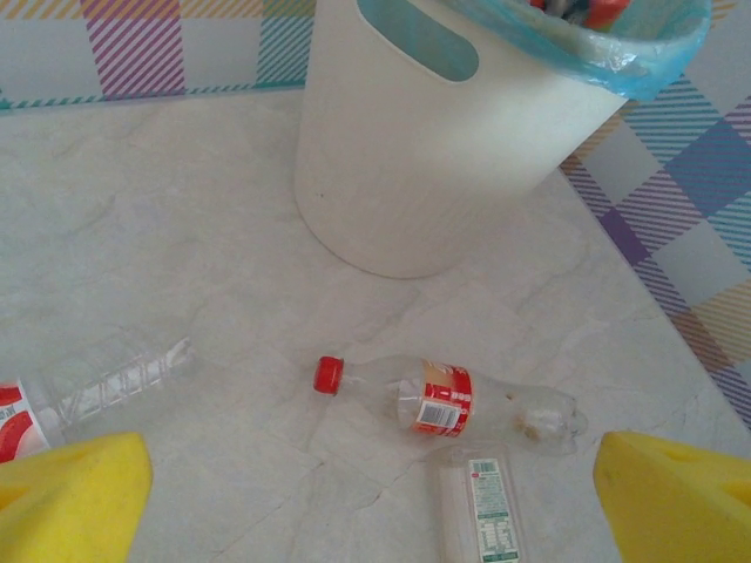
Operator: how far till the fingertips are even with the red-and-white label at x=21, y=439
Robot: 5.6in
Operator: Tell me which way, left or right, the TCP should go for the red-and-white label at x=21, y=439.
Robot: Left
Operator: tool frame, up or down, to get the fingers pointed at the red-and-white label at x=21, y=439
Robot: Down
